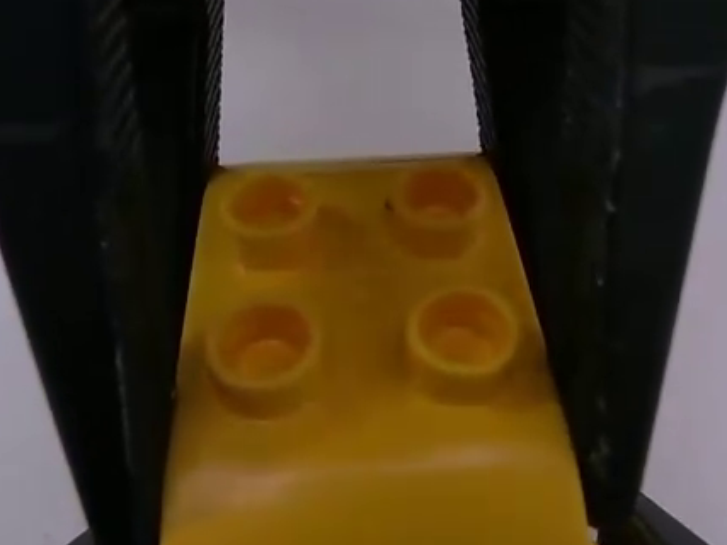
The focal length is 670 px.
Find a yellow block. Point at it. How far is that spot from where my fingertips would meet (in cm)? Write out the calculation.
Where the fingertips would meet: pixel (386, 527), depth ≈ 9.5 cm
Yellow block: pixel (373, 504), depth ≈ 5.6 cm
Forward = object depth - fingertip depth = 5.6 - 9.5 = -3.9 cm
Right of the fingertips ≈ -0.1 cm
Down from the fingertips ≈ -1.6 cm
Total distance = √(forward² + right² + down²) = √((-3.9)² + (-0.1)² + (-1.6)²) = 4.2 cm
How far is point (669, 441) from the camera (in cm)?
12.3
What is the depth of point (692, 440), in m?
0.123
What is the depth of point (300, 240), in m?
0.070
